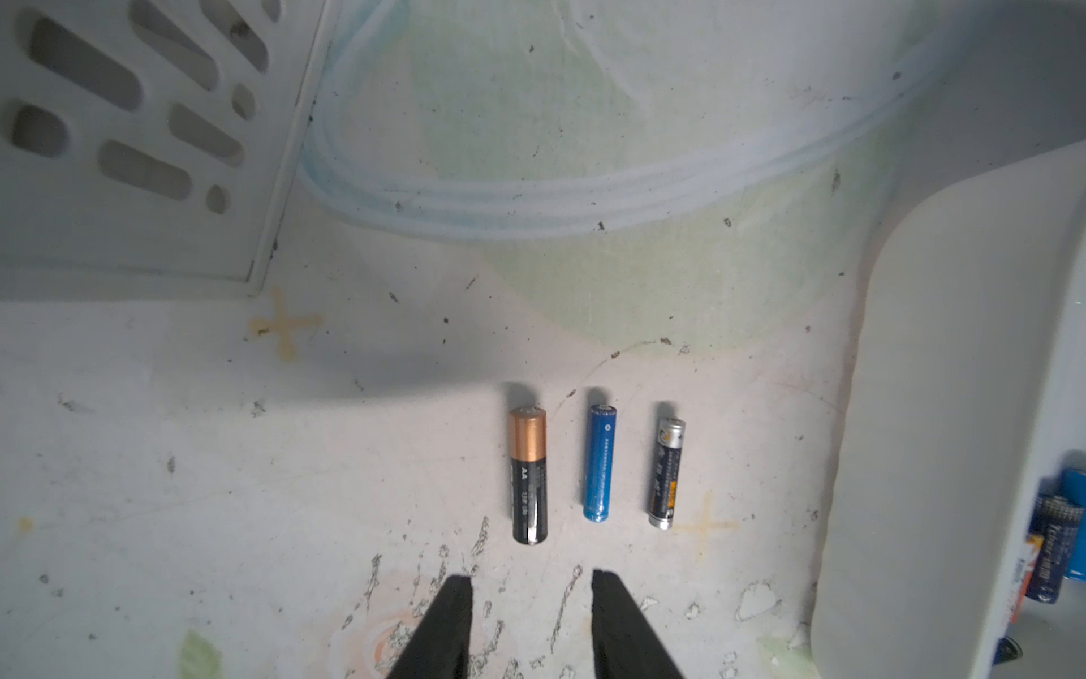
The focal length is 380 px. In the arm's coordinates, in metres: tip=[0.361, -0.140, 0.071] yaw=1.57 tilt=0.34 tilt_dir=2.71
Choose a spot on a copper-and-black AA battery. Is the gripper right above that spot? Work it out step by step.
Copper-and-black AA battery: at (526, 418)
Going straight down, the gripper lands at: (514, 480)
Error right in the picture ≈ 0.005 m
Error up in the picture ≈ 0.022 m
Picture right, in the arm's axes = (cos(yaw), sin(yaw)) = (cos(1.57), sin(1.57)) = (0.001, 1.000)
Picture up, in the arm's axes = (-sin(yaw), cos(yaw)) = (-1.000, 0.001)
Move = error right × picture right + error up × picture up = 0.005 × (0.001, 1.000) + 0.022 × (-1.000, 0.001) = (-0.022, 0.005) m
New position = tip + move = (0.361, -0.140) + (-0.022, 0.005) = (0.339, -0.135) m
Distance to move = √((-0.022)² + 0.005²) = 0.023 m
Lined up (within 0.02 m)? 0.023 ≥ 0.02, so no
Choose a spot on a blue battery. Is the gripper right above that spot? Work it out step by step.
Blue battery: at (601, 413)
Going straight down, the gripper lands at: (514, 480)
Error right in the picture ≈ 0.034 m
Error up in the picture ≈ 0.021 m
Picture right, in the arm's axes = (cos(yaw), sin(yaw)) = (cos(1.57), sin(1.57)) = (0.001, 1.000)
Picture up, in the arm's axes = (-sin(yaw), cos(yaw)) = (-1.000, 0.001)
Move = error right × picture right + error up × picture up = 0.034 × (0.001, 1.000) + 0.021 × (-1.000, 0.001) = (-0.021, 0.034) m
New position = tip + move = (0.361, -0.140) + (-0.021, 0.034) = (0.340, -0.106) m
Distance to move = √((-0.021)² + 0.034²) = 0.040 m
Lined up (within 0.02 m)? 0.040 ≥ 0.02, so no
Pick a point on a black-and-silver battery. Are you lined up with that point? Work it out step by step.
Black-and-silver battery: at (673, 428)
Going straight down, the gripper lands at: (514, 480)
Error right in the picture ≈ 0.063 m
Error up in the picture ≈ 0.015 m
Picture right, in the arm's axes = (cos(yaw), sin(yaw)) = (cos(1.57), sin(1.57)) = (0.001, 1.000)
Picture up, in the arm's axes = (-sin(yaw), cos(yaw)) = (-1.000, 0.001)
Move = error right × picture right + error up × picture up = 0.063 × (0.001, 1.000) + 0.015 × (-1.000, 0.001) = (-0.015, 0.063) m
New position = tip + move = (0.361, -0.140) + (-0.015, 0.063) = (0.346, -0.077) m
Distance to move = √((-0.015)² + 0.063²) = 0.065 m
Lined up (within 0.02 m)? 0.065 ≥ 0.02, so no
